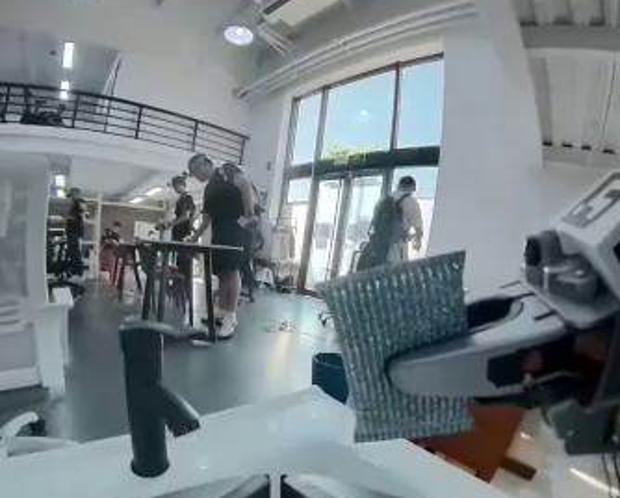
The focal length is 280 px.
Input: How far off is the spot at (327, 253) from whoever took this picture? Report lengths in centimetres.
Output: about 515.7 centimetres
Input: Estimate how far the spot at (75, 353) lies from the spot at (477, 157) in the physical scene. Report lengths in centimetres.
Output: about 448.2 centimetres
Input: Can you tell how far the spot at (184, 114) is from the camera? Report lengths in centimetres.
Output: about 545.4 centimetres
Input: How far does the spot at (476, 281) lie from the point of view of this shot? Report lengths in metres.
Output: about 3.155 metres
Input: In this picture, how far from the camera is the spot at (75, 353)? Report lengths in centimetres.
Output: about 136.6 centimetres
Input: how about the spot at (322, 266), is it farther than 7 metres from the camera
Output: no
